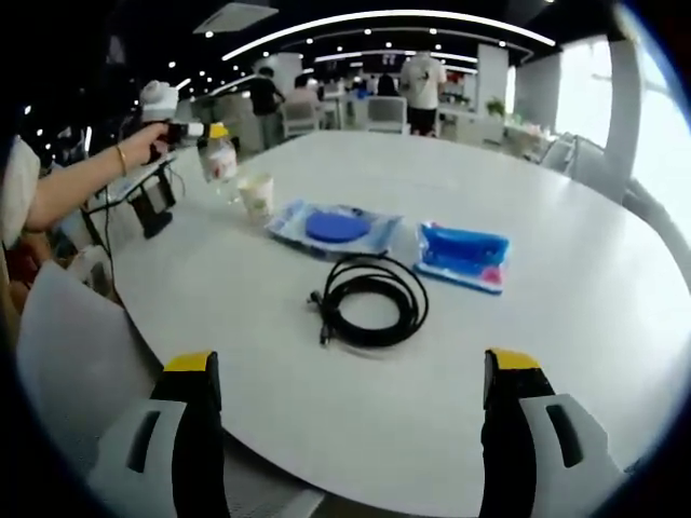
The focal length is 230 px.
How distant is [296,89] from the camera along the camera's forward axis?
2.437m

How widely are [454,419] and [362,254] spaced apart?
0.725 feet

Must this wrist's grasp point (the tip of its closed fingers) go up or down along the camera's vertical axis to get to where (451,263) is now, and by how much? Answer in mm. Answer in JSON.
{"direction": "up", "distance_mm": 43}

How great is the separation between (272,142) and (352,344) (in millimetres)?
3676

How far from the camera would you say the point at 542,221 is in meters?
0.382

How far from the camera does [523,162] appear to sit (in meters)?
0.745

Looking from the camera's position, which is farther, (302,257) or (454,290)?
(302,257)

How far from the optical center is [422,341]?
0.714 feet

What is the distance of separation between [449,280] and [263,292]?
24.2 cm

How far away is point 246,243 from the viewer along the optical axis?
36.4 cm

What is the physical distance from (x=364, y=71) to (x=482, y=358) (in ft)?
11.549

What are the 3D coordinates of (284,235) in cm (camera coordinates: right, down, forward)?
(-10.4, -3.0, 35.3)

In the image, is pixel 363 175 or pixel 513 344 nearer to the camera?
pixel 513 344

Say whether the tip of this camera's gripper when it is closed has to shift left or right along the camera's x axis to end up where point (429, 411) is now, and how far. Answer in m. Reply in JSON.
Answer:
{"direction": "right", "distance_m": 0.059}

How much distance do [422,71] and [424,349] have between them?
2805 millimetres

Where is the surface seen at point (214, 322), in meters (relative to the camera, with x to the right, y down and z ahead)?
(-0.170, 0.085, 0.242)

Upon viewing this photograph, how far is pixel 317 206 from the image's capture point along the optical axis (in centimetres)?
42.1

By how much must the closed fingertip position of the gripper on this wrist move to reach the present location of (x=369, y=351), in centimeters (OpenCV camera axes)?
(0.8, 4.1, 8.6)

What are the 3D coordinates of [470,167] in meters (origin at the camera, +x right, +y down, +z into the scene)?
(0.384, -0.278, 0.622)

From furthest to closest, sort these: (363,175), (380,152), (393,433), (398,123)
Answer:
1. (398,123)
2. (380,152)
3. (363,175)
4. (393,433)

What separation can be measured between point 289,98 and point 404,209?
118.93 inches

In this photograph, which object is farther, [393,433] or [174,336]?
[174,336]

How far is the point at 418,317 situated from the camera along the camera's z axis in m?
0.236

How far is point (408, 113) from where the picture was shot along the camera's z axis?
2.227 m

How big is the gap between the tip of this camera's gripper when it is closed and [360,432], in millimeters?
99

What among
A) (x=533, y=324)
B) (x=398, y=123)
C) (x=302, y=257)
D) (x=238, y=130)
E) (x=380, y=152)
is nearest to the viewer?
(x=533, y=324)

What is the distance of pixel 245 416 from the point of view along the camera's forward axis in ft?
0.520
